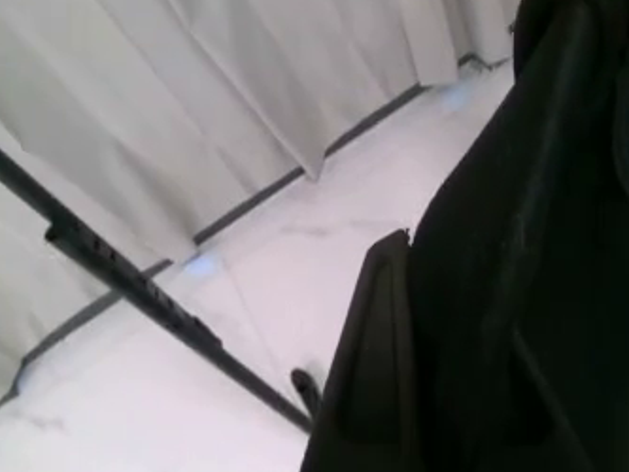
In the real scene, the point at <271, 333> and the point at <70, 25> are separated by 0.7 m, point to point.
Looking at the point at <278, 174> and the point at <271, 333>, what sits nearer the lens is the point at <271, 333>.
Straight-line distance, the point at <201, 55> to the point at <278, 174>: 0.4 m.
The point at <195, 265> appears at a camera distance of 1.6 m.
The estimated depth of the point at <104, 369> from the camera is 1.5 m.
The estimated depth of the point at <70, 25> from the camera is 1.2 m.
